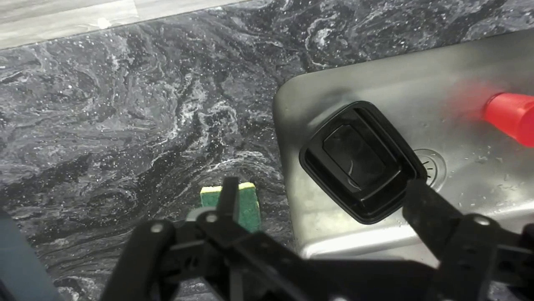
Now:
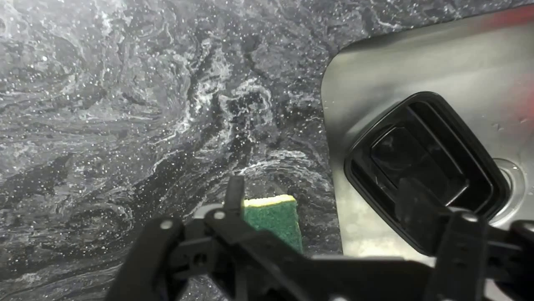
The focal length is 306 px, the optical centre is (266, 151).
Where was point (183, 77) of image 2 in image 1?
[172, 100]
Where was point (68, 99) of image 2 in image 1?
[87, 115]
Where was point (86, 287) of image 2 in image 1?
[103, 248]
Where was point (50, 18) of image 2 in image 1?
[74, 58]
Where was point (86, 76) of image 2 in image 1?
[100, 99]
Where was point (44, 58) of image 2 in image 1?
[70, 86]
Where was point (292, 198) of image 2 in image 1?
[252, 185]
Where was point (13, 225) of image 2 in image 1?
[48, 204]
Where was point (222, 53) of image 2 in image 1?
[200, 83]
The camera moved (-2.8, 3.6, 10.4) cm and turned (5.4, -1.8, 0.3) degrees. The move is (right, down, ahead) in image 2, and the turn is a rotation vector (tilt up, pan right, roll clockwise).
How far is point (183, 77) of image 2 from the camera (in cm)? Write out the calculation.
Same point in image 1: (172, 100)
Lens distortion: small
Corrected for the turn = (172, 100) rotated by (-5.4, 1.8, -0.3) degrees = (183, 130)
Shift in y = 130 - 77 = 53 px
Pixels from centre = 130 - 151 = -21 px
Depth = (focal length × move down - pixels from centre × move ahead) / shift = (306 × 3.6 - (-21) × 10.4) / 53 = (1101.6 - (-218.4)) / 53 = 1320 / 53 = 24.9 cm
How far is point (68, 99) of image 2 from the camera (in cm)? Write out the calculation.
Same point in image 1: (87, 115)
Lens distortion: small
Corrected for the turn = (87, 115) rotated by (-5.4, 1.8, -0.3) degrees = (101, 145)
Shift in y = 145 - 99 = 46 px
Pixels from centre = 145 - 151 = -6 px
Depth = (focal length × move down - pixels from centre × move ahead) / shift = (306 × 3.6 - (-6) × 10.4) / 46 = (1101.6 - (-62.4)) / 46 = 1164 / 46 = 25.3 cm
